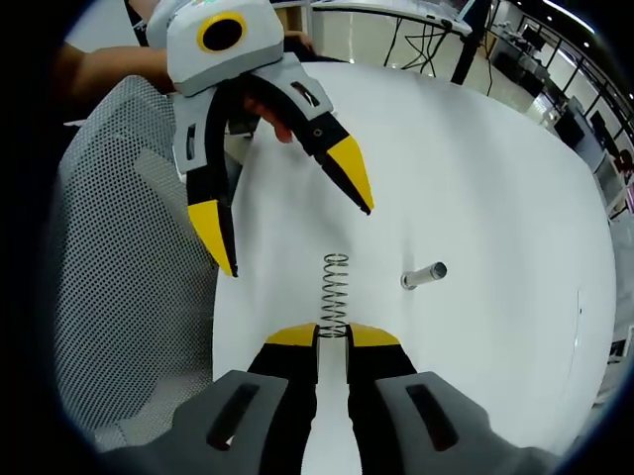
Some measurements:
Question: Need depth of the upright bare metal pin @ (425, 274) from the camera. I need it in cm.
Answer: ~13.3 cm

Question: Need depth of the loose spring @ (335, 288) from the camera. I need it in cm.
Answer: ~17.8 cm

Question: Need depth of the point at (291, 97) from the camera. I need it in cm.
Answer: ~11.4 cm

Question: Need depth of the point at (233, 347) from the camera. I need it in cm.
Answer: ~15.9 cm

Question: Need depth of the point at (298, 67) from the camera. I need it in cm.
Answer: ~11.5 cm

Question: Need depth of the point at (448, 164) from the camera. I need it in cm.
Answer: ~22.4 cm

